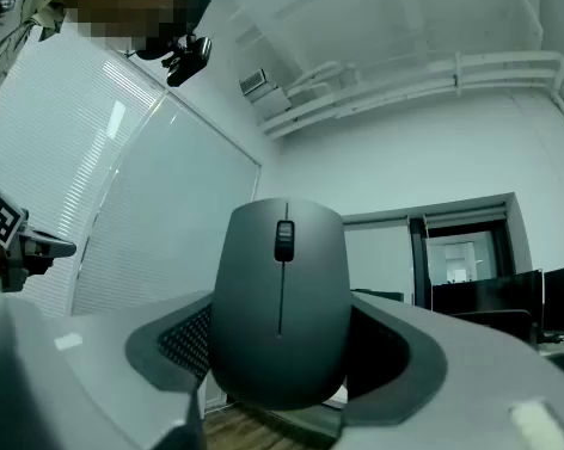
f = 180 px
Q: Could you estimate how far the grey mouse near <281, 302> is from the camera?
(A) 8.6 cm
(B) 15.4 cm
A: A
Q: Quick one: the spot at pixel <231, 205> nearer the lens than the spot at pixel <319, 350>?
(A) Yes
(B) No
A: B
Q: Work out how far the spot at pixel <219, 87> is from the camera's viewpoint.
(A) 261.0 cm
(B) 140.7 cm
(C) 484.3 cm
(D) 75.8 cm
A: B
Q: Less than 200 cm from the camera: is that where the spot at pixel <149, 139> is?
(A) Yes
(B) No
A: A
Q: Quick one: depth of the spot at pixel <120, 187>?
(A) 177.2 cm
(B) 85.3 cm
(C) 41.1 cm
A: B
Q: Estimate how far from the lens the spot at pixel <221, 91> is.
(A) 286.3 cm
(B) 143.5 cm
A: B
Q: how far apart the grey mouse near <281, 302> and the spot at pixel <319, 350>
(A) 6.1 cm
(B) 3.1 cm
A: B
